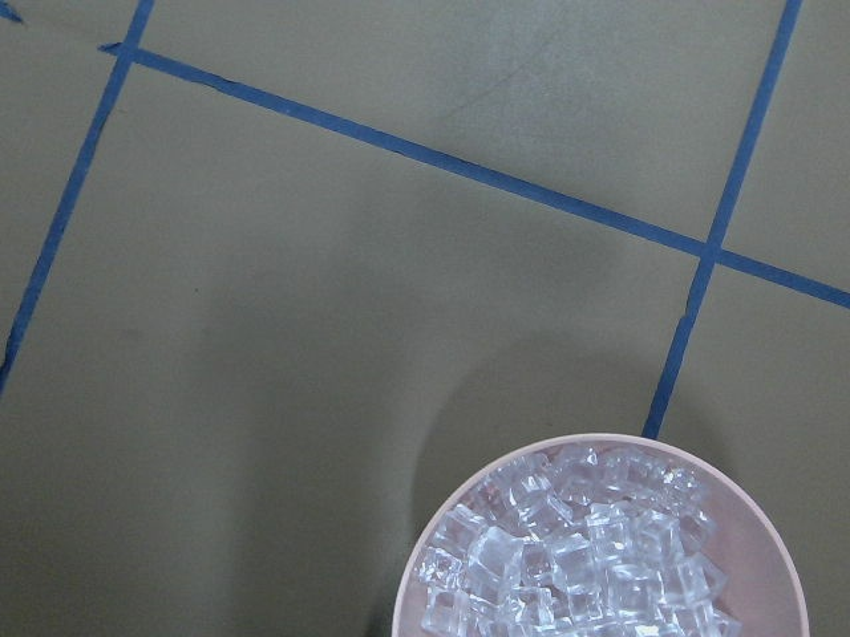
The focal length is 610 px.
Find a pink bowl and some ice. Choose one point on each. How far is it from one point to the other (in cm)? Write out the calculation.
Pink bowl: pixel (763, 593), depth ≈ 31.8 cm
Ice: pixel (446, 611), depth ≈ 34.1 cm
Offset in the image plane ≈ 16.5 cm
Depth offset = 34.1 - 31.8 = 2.3 cm
Total distance = √(offset in the image plane² + depth offset²) = √(16.5² + 2.3²) = 16.7 cm
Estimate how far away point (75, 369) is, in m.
0.393
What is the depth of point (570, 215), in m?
0.398
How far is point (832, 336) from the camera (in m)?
0.396
